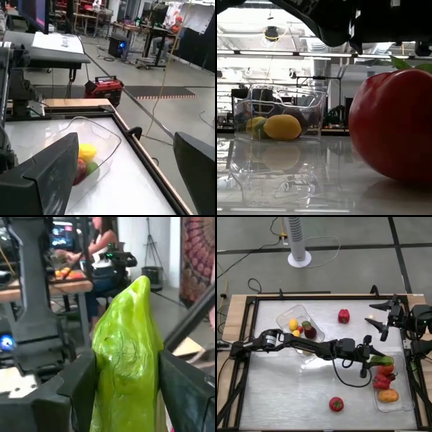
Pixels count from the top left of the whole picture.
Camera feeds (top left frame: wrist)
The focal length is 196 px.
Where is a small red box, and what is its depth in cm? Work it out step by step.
Location: (104, 89)
Opposite edges: (87, 82), (121, 93)
Span in pixels = sqrt((121 - 87)**2 + (93 - 82)**2) = 36 px
Physical span ~ 52.6 cm
Distance = focal length * physical span / span in pixels = 196 * 52.6 / 36 = 286.4 cm
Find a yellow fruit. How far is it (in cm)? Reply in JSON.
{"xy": [86, 152], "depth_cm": 55.8}
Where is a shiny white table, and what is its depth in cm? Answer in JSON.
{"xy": [136, 188], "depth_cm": 54.0}
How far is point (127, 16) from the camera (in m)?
5.263
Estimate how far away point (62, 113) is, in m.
0.796
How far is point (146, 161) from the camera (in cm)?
62.5
